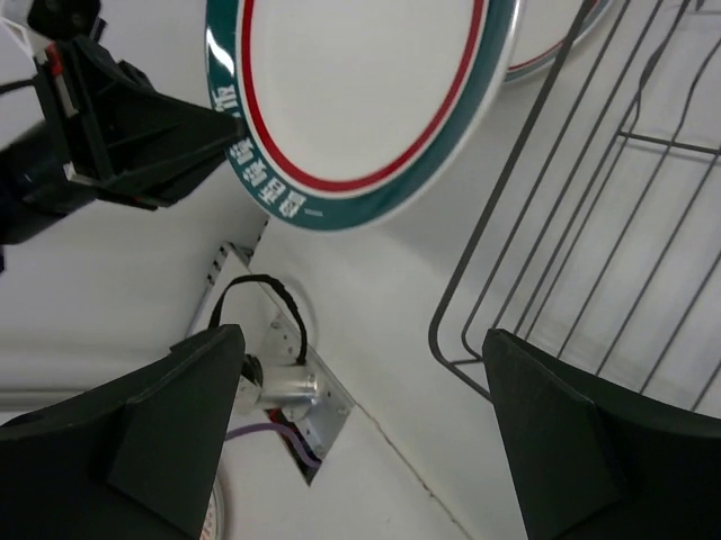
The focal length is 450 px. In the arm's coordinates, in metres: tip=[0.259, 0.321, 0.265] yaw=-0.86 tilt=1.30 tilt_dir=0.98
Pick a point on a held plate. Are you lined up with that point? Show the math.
Held plate: at (361, 91)
Spot straight below the gripper: (615, 384)
Error right in the picture: about -0.016 m
Error up in the picture: about 0.124 m
Picture right, in the arm's axes = (cos(yaw), sin(yaw)) = (cos(-0.86), sin(-0.86)) = (0.652, -0.758)
Picture up, in the arm's axes = (-sin(yaw), cos(yaw)) = (0.758, 0.652)
Move = error right * picture right + error up * picture up = -0.016 * (0.652, -0.758) + 0.124 * (0.758, 0.652) = (0.084, 0.093) m
New position = tip + move = (0.259, 0.321) + (0.084, 0.093) = (0.343, 0.414) m
Length of the move = sqrt(0.084^2 + 0.093^2) = 0.125 m
Lined up (within 0.02 m)? 0.125 >= 0.02, so no
